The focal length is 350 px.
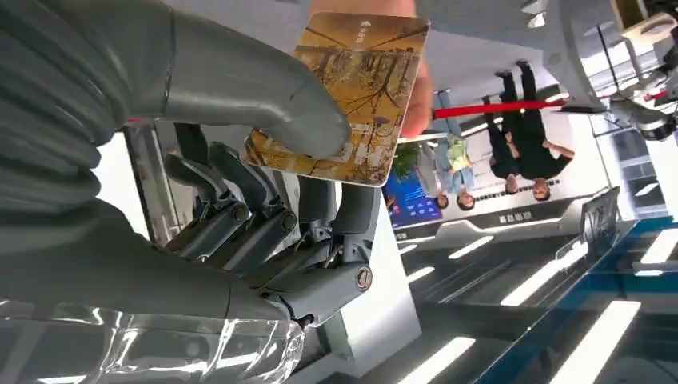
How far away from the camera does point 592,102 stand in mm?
2699
